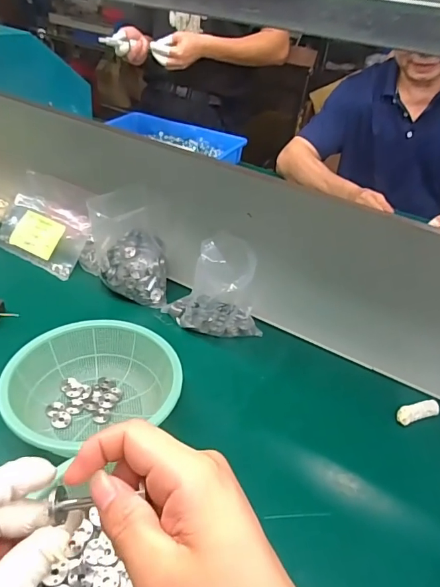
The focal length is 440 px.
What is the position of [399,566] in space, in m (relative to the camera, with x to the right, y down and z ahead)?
(0.173, 0.263, 0.423)

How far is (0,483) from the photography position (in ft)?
0.74

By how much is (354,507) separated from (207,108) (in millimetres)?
1143

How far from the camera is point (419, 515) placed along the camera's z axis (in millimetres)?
453

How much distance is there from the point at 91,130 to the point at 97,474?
0.63 meters

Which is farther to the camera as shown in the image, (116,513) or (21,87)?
(21,87)

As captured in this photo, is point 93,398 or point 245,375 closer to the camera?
point 93,398

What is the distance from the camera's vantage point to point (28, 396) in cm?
50.3

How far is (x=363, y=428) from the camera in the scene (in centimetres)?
54.3

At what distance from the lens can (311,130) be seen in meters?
1.21

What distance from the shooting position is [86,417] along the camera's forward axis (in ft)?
1.68

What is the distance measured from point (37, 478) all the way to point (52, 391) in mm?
314

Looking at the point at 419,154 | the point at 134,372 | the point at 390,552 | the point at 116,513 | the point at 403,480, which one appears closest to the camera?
the point at 116,513

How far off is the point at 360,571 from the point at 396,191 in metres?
0.98

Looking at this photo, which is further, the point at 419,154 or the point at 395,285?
the point at 419,154

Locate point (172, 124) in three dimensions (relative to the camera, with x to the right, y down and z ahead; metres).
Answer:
(-0.140, -0.501, 1.302)

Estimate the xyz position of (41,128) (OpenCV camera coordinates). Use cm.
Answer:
(-30.7, -28.4, 75.7)

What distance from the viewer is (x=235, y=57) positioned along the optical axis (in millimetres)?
1177

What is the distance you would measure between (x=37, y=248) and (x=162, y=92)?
2.544 feet

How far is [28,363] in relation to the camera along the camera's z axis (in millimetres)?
505

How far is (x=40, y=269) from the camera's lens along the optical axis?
2.440 feet

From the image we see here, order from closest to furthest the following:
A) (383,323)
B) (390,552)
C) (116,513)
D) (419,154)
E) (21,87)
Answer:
(116,513) < (390,552) < (383,323) < (21,87) < (419,154)

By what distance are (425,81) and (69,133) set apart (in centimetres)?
83.6
